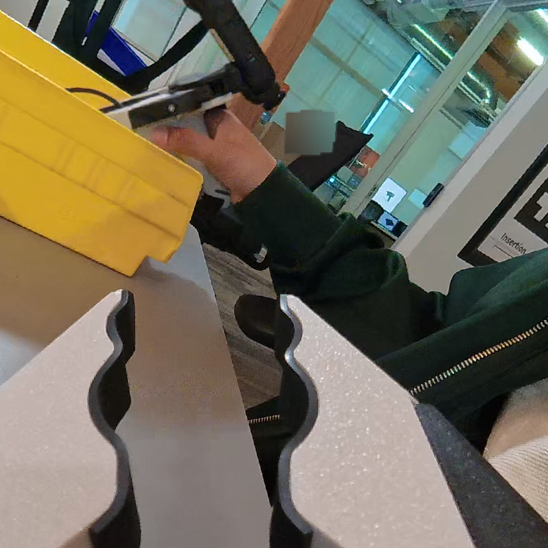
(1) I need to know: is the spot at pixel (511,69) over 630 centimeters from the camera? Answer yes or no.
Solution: No
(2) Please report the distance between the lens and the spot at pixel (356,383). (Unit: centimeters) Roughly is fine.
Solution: ~10 centimeters
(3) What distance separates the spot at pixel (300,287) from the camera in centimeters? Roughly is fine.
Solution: ~53 centimeters
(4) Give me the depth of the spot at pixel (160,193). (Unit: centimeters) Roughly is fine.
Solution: ~36 centimeters
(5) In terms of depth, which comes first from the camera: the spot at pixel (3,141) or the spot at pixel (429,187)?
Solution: The spot at pixel (3,141)
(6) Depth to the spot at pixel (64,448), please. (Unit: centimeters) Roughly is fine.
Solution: ~8 centimeters
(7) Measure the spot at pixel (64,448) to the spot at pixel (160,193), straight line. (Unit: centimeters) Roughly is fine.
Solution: ~30 centimeters
